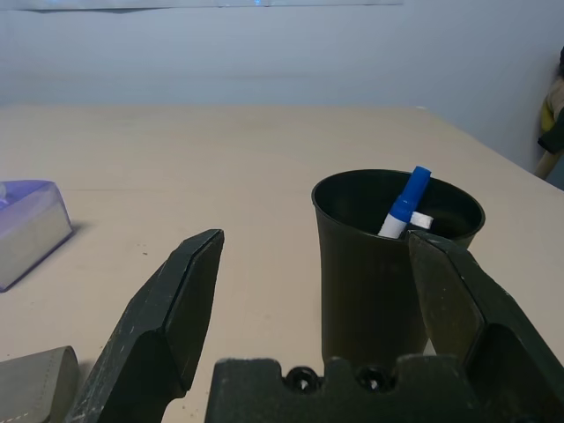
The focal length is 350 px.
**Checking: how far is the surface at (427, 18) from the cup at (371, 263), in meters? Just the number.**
1.330

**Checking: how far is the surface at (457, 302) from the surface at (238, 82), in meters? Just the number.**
1.350

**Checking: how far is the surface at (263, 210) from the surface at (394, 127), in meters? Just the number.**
0.492

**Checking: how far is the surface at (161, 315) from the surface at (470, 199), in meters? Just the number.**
0.163

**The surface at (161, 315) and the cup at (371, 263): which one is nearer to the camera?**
surface at (161, 315)

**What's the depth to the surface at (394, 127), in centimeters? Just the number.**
77.5

